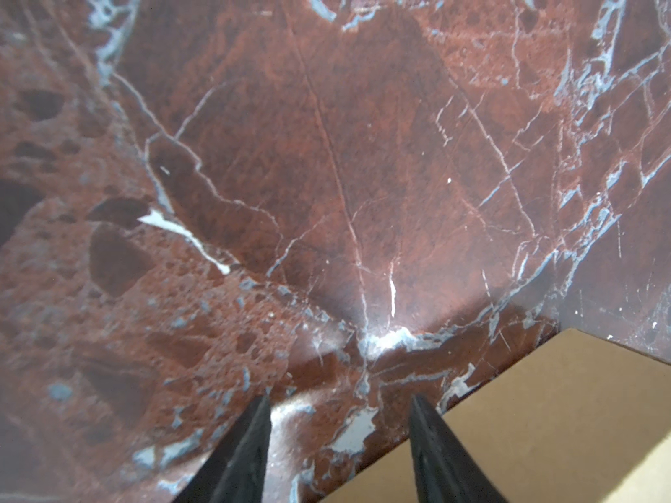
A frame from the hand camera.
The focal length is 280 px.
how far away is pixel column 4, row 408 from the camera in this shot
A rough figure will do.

about 0.07 m

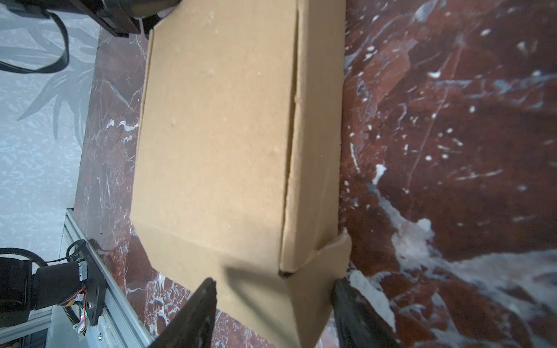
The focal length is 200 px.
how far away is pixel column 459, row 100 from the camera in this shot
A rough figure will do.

about 0.09 m

